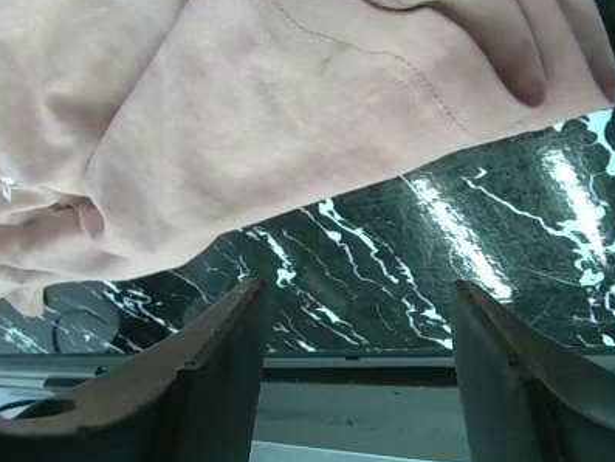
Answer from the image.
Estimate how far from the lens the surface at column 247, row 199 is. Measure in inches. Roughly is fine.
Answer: 9 inches
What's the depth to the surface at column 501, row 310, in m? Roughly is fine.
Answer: 0.12 meters
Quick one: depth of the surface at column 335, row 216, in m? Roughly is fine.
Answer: 0.27 meters
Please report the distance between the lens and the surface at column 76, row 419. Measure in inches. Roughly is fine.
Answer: 3 inches
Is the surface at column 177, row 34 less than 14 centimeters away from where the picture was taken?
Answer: No
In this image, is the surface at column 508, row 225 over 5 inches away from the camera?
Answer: Yes
